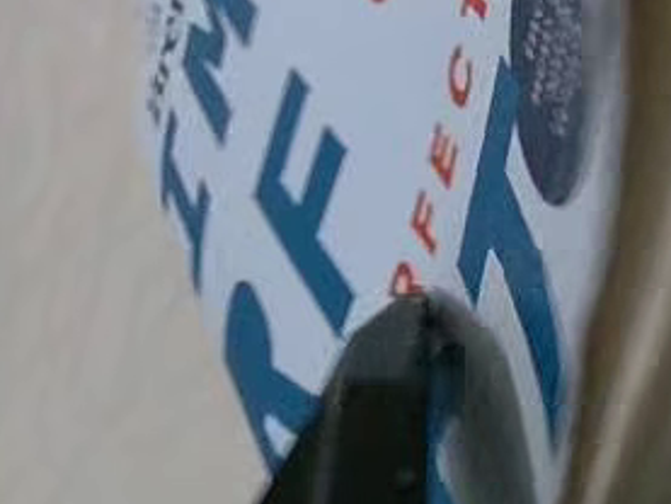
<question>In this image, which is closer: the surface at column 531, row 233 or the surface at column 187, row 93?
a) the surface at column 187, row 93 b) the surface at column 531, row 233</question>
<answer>b</answer>
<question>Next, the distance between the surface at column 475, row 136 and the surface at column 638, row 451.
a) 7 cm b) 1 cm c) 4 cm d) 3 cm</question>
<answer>c</answer>
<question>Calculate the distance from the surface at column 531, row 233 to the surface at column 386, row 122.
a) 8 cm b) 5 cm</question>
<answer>b</answer>
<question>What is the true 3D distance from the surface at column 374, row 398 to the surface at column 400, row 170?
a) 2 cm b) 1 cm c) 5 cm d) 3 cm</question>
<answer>c</answer>
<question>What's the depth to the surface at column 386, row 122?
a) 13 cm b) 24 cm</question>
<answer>a</answer>
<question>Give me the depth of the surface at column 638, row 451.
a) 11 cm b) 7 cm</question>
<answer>b</answer>
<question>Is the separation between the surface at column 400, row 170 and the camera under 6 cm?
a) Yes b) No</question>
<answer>b</answer>
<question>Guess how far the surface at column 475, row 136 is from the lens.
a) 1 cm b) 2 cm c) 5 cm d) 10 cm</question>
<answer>d</answer>
